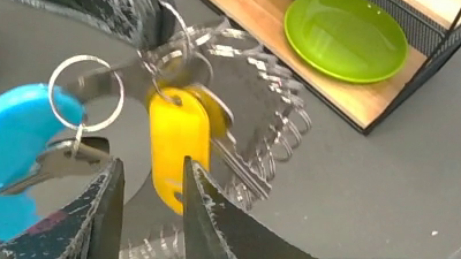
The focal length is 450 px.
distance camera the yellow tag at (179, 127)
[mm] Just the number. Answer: 140
